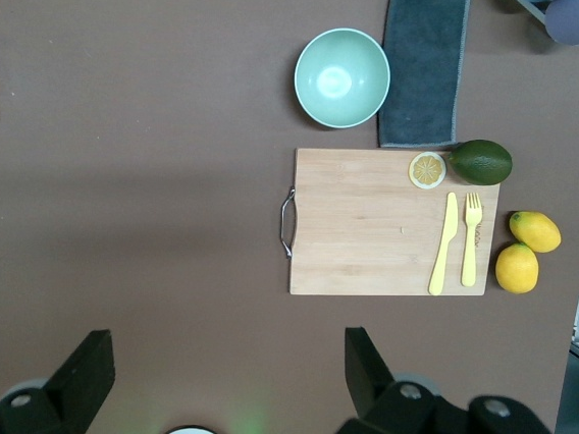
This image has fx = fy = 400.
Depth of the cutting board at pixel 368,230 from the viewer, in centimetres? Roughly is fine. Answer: 62 centimetres
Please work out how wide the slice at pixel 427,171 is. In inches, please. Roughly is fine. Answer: 2 inches
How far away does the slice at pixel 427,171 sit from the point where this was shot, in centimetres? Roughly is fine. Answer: 61 centimetres
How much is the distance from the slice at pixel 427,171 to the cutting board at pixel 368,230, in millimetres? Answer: 129 millimetres
